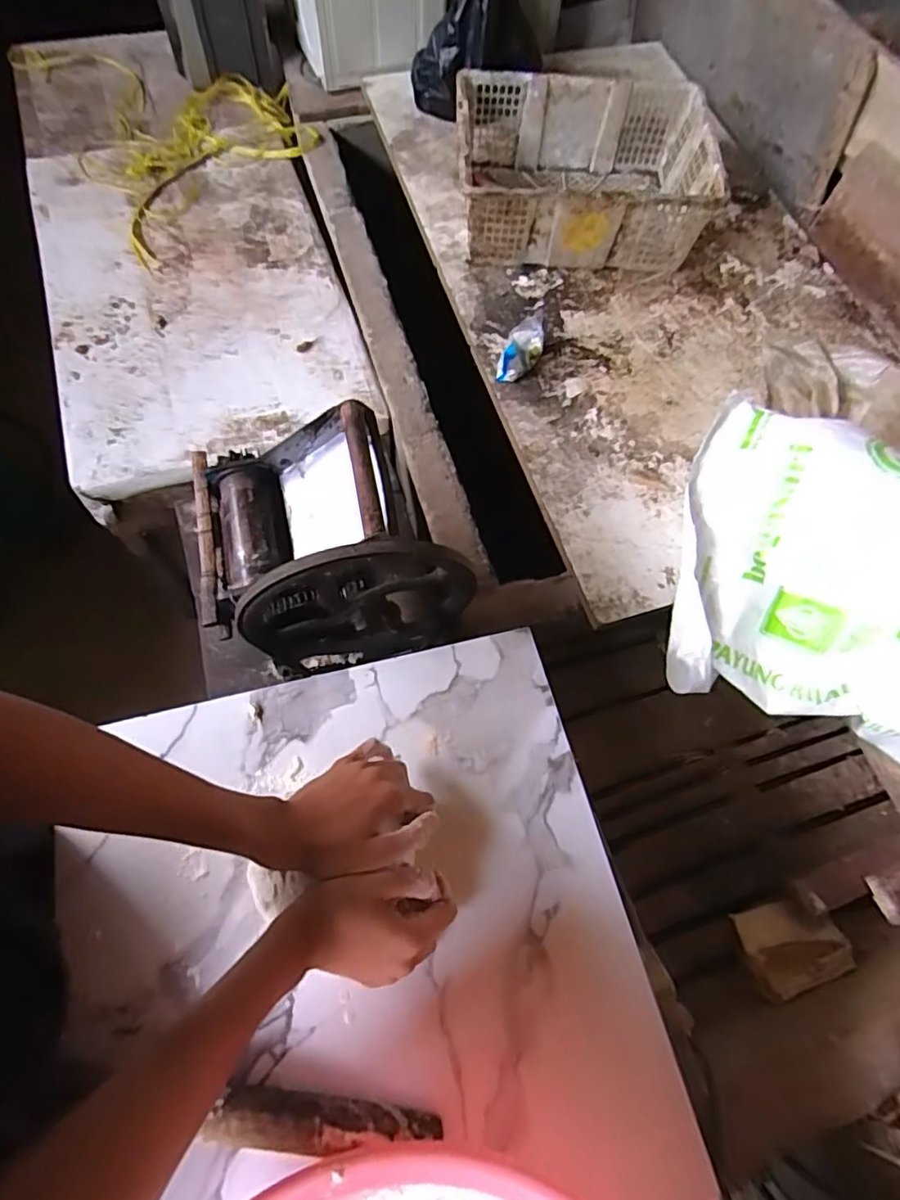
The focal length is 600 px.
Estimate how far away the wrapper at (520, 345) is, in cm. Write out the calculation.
Opposite edges: (540, 306), (507, 383)
Physical size ≈ 14.8 cm
Size in pixels = √((540 − 507)² + (383 − 306)²) = 84 px
Depth = focal length × physical size ÷ size in pixels = 600 × 14.8 ÷ 84 = 105.7 cm
